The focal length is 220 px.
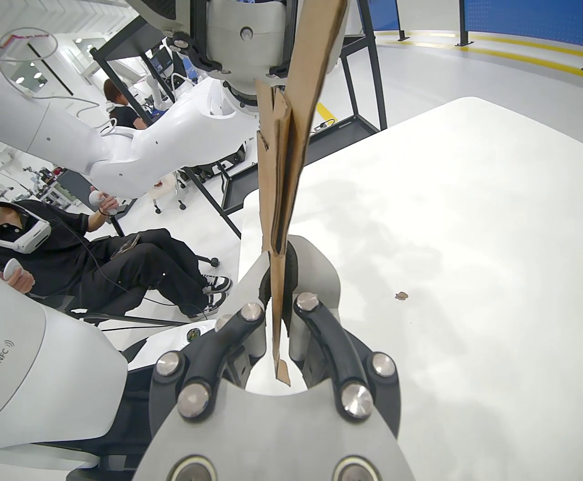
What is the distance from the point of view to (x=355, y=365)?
62 millimetres

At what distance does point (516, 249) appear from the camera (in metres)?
0.245

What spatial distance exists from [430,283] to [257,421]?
0.282 m

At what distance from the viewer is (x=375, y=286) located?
29.3 cm

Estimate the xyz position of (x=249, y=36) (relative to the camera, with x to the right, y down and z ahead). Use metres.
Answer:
(-0.024, -0.139, 0.143)

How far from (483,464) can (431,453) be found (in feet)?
0.132

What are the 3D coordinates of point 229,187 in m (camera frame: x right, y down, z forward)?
(-0.280, -0.249, 1.102)

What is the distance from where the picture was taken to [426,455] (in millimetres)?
173

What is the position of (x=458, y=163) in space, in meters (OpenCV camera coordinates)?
(0.302, -0.130, 0.368)

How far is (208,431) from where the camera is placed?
52 millimetres

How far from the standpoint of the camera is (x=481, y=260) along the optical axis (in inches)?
10.07

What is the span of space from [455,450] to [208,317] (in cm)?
101.0

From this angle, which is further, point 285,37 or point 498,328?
point 498,328

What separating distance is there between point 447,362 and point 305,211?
1.065 feet

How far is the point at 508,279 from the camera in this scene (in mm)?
230

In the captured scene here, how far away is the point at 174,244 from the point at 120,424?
0.615m

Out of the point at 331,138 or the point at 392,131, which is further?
the point at 331,138

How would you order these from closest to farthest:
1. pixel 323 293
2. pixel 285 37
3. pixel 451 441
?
pixel 323 293, pixel 285 37, pixel 451 441

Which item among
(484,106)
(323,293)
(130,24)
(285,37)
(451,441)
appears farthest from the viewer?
(130,24)

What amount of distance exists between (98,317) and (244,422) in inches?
43.38

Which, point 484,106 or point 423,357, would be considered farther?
point 484,106

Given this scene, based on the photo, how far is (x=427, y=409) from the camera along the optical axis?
0.637ft

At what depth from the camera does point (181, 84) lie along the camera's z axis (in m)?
1.889
